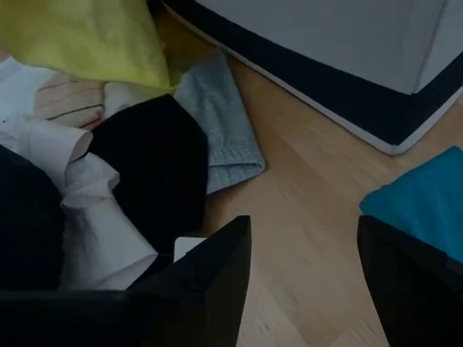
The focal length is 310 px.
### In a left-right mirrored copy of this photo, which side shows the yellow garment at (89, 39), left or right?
Right.

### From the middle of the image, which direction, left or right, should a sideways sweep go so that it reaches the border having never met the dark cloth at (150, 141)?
Right.

